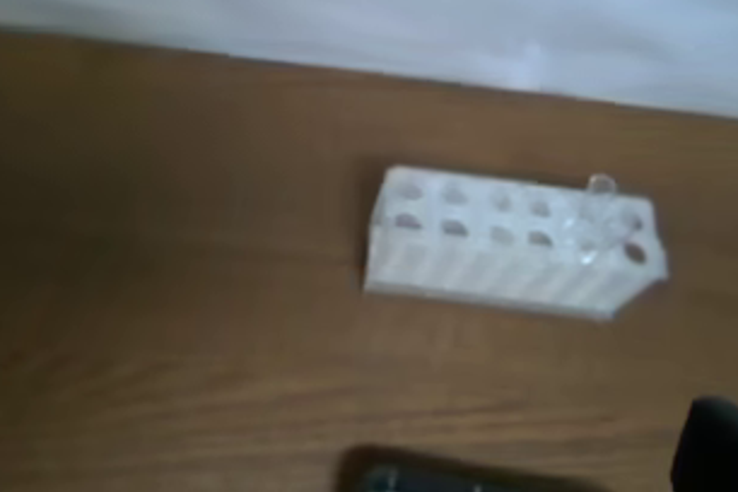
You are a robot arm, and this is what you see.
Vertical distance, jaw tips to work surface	16.8 inches.
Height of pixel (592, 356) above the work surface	0.0 inches.
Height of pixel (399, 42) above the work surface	1.5 inches.
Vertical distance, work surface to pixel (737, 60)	2.7 inches.
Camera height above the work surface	20.8 inches.
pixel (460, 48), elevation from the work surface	1.6 inches.
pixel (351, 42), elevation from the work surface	1.2 inches.
